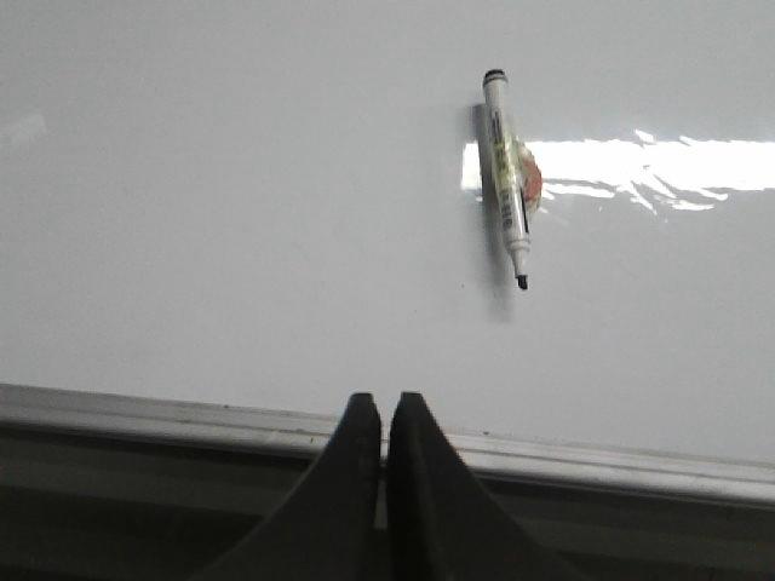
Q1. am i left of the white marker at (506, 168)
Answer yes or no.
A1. yes

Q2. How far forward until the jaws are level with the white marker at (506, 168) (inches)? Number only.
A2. 9.5

